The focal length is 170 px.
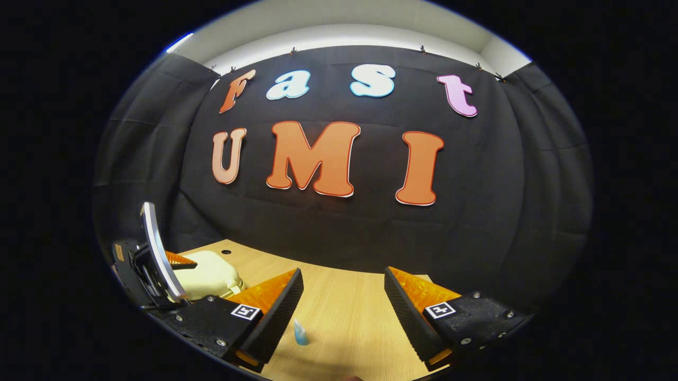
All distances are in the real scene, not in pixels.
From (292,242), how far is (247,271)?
249 millimetres

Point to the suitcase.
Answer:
[209, 272]

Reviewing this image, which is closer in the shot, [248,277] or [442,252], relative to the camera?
[248,277]

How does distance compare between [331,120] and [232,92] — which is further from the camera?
[232,92]

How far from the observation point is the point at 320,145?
1.903ft

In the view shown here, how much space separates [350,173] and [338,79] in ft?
1.56

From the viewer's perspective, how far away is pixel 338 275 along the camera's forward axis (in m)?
0.63

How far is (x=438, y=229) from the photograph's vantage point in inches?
22.10

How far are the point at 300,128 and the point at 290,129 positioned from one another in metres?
0.04

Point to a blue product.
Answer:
(300,334)

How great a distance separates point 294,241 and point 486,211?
0.83 meters

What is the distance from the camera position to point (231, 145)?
0.67 metres

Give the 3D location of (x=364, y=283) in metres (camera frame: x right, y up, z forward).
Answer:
(0.091, -0.388, 0.581)

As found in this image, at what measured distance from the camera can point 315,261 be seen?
0.69 meters

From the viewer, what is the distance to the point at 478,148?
48.0 cm

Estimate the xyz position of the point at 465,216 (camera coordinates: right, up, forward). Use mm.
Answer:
(481, -90, 527)

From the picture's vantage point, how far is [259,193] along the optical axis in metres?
0.66

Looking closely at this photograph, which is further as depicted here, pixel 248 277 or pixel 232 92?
pixel 232 92

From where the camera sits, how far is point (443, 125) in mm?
500
